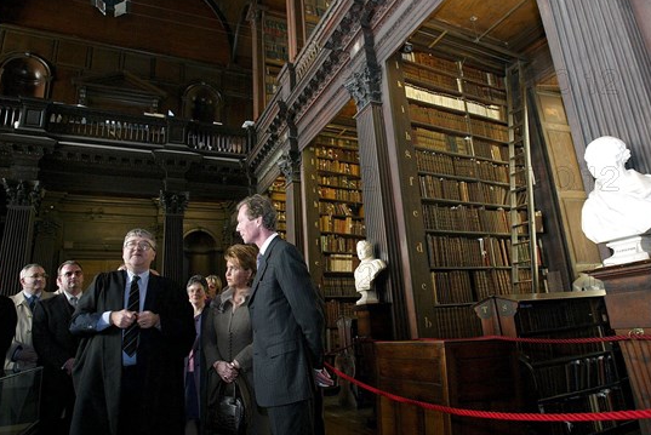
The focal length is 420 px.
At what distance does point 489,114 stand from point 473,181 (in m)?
0.95

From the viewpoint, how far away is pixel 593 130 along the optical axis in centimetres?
201

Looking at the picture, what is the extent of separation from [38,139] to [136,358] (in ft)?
21.8

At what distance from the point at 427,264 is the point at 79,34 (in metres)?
10.2

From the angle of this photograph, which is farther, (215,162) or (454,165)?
(215,162)

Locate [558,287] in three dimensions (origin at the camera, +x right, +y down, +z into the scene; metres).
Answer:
(2.37, 0.72, 4.22)

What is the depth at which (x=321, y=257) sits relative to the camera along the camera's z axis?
17.8ft

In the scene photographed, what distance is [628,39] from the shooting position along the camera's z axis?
190cm

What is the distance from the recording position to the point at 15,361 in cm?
276

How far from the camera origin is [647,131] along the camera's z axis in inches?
70.5

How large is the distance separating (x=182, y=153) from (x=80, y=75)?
3.97 meters

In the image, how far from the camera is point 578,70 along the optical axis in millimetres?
2095

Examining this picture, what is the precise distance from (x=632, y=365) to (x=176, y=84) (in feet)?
35.0

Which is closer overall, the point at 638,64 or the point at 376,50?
the point at 638,64

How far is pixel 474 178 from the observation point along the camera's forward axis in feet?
13.9

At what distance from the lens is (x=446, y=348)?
2.33m

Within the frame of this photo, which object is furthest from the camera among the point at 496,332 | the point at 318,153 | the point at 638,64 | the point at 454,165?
the point at 318,153

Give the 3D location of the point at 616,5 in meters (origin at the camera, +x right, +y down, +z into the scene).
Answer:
(1.39, -1.01, 1.96)

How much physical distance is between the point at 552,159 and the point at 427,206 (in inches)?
69.2

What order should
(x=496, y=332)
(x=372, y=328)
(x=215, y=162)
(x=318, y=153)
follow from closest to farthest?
1. (x=496, y=332)
2. (x=372, y=328)
3. (x=318, y=153)
4. (x=215, y=162)

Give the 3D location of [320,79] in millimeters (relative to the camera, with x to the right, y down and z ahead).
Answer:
(-58, -1691, 5071)

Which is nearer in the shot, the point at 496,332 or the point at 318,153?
the point at 496,332

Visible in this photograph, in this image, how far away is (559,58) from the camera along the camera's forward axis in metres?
2.23
